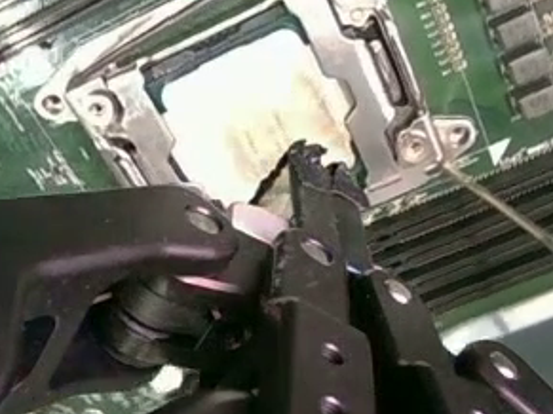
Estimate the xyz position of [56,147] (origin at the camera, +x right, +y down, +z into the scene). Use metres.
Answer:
(-0.060, -0.016, 0.206)

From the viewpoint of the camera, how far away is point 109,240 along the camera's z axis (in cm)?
9.6

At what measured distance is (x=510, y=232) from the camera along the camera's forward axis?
0.221 m

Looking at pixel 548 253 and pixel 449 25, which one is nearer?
pixel 449 25

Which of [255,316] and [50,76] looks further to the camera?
[50,76]

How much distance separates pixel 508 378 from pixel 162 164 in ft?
0.380

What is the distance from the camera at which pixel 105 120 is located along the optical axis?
0.196 m

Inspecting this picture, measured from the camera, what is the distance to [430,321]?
0.120 metres

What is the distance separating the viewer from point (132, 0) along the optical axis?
18.5 centimetres

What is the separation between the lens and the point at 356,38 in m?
0.188

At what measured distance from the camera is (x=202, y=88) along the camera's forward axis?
190 mm

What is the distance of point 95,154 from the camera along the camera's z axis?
20.7 centimetres

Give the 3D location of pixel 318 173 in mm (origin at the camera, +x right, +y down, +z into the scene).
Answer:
(9, -7, 157)

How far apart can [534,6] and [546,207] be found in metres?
0.058

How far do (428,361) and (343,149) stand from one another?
0.101 metres

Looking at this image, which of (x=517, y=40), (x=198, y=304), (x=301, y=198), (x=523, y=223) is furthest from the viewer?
(x=523, y=223)

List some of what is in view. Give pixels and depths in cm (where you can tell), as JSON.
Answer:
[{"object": "thin wire lever", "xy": [538, 238]}, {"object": "cpu", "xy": [221, 105], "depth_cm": 19.3}]

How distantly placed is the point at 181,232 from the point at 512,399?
0.176 ft
